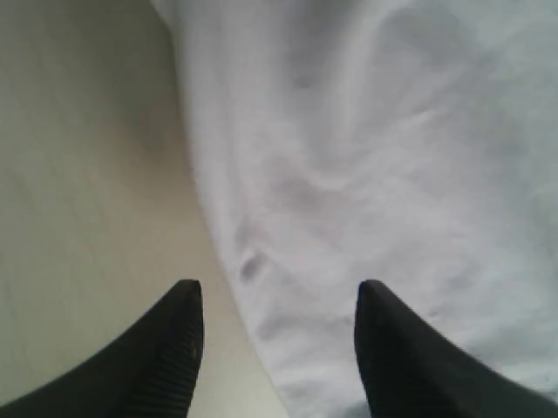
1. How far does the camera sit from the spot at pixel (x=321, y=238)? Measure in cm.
I'd say 16 centimeters.
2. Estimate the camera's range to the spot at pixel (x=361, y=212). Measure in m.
Its depth is about 0.16 meters.
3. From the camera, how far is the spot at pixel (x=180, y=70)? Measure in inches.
Its depth is about 5 inches.
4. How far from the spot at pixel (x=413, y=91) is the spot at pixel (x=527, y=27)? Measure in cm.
That's roughly 4 centimeters.
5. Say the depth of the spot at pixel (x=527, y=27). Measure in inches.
Roughly 5 inches from the viewpoint.
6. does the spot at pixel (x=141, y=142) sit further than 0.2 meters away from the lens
No.
